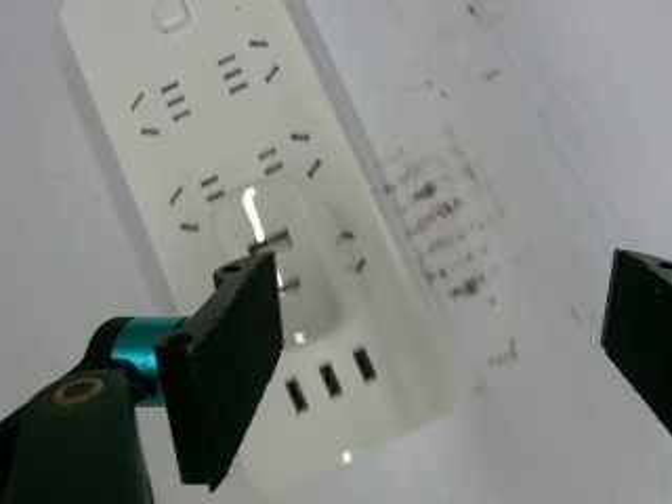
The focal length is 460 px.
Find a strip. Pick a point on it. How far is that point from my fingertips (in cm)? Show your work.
Where the fingertips would meet: pixel (430, 278), depth ≈ 11.2 cm
Strip: pixel (211, 127), depth ≈ 17.9 cm
Ahead = object depth − fingertip depth = 17.9 − 11.2 = 6.7 cm
Right of the fingertips ≈ -8.1 cm
Down from the fingertips ≈ -5.5 cm
Total distance = √(ahead² + right² + down²) = √(6.7² + (-8.1)² + (-5.5)²) = 11.9 cm
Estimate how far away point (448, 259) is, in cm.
19.9
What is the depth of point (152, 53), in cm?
18.2
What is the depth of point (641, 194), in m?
0.197
